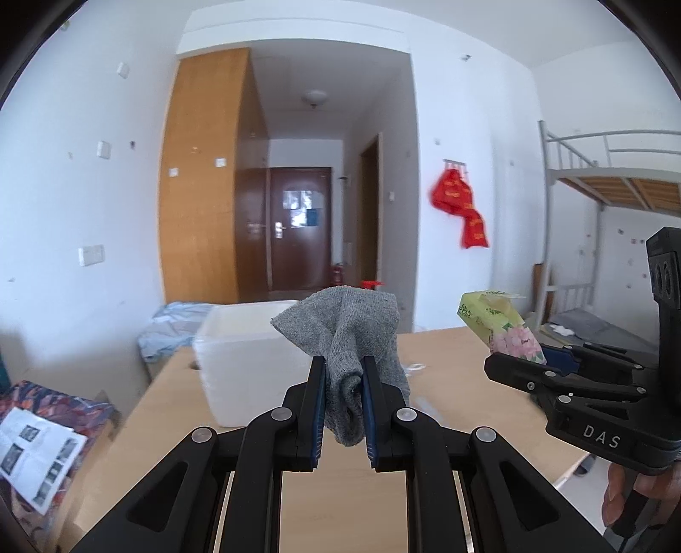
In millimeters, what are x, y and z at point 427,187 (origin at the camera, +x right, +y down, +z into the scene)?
(599, -765, 1670)

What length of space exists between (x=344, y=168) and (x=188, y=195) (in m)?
2.911

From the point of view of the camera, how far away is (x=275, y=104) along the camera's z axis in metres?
2.377

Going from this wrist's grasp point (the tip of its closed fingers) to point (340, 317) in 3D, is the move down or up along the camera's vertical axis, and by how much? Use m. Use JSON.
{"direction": "up", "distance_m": 0.024}

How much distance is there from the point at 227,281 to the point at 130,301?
0.707 metres

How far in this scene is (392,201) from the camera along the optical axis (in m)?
2.161

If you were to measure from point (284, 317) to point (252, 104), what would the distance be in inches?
100.44

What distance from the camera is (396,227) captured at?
6.964 feet

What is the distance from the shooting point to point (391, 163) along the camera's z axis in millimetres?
2079

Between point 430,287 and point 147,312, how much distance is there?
6.501 feet

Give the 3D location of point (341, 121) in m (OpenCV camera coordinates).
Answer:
(-0.009, -2.384, 2.991)

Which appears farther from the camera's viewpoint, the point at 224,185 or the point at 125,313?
the point at 224,185

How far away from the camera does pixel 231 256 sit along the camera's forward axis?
1.647m

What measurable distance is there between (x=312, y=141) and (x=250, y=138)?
215.3 cm

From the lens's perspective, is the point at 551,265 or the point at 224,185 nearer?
the point at 224,185

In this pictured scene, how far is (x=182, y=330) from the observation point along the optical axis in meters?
1.312

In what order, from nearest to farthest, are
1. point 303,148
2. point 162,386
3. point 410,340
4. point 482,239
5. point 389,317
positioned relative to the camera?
point 389,317 < point 162,386 < point 410,340 < point 482,239 < point 303,148

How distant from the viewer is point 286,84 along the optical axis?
1.941 m

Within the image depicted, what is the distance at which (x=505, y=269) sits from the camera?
6.521 ft

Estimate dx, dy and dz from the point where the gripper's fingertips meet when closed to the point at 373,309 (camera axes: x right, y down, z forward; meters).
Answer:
(0.016, -0.028, 0.004)

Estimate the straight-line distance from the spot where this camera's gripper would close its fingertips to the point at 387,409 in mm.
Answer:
49

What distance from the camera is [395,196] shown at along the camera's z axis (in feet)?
6.805

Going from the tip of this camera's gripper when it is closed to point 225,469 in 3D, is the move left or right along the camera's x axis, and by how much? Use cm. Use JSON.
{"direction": "left", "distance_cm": 3.6}

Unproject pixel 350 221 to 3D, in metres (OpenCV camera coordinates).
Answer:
(0.113, -1.067, 3.636)

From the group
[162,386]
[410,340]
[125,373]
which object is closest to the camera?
[162,386]

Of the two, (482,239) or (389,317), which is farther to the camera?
(482,239)

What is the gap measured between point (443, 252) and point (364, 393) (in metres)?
1.908
